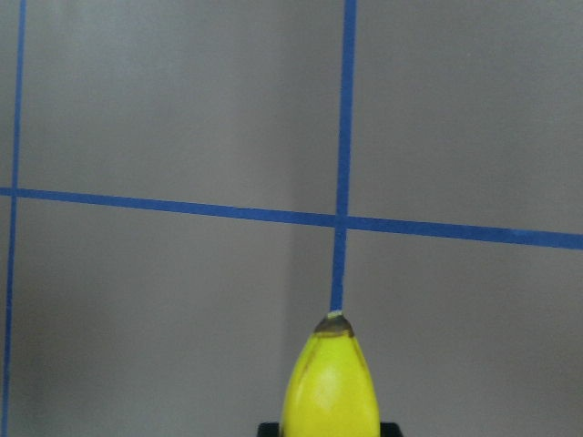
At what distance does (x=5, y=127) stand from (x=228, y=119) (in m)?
0.311

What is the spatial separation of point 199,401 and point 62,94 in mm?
357

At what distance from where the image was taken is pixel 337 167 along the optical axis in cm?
33.8

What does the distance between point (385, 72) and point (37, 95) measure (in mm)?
396

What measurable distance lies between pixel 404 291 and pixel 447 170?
96 millimetres

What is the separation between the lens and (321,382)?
0.146 m

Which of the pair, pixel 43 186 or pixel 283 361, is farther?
pixel 43 186

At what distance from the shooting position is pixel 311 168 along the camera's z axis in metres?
0.347

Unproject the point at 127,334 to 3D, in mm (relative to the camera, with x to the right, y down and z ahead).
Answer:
(-167, 119, 426)

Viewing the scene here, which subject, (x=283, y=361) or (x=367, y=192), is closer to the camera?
(x=367, y=192)

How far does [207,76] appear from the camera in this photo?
38.7cm

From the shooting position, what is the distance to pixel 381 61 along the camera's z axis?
324 mm

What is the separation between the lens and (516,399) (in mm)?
288

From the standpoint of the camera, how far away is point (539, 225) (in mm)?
283

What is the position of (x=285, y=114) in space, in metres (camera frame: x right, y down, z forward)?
(-0.005, -0.087, 0.356)

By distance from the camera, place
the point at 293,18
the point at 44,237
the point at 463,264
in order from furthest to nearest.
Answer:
1. the point at 44,237
2. the point at 293,18
3. the point at 463,264

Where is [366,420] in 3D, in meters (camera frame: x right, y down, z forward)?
(0.025, 0.069, 0.142)

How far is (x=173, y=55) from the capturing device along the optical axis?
40.2 cm

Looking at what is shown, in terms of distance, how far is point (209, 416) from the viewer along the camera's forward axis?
1.270ft

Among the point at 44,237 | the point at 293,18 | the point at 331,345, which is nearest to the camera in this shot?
the point at 331,345

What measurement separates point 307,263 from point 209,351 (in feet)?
0.425

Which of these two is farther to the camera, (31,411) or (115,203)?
(31,411)

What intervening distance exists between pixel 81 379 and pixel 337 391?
408 millimetres
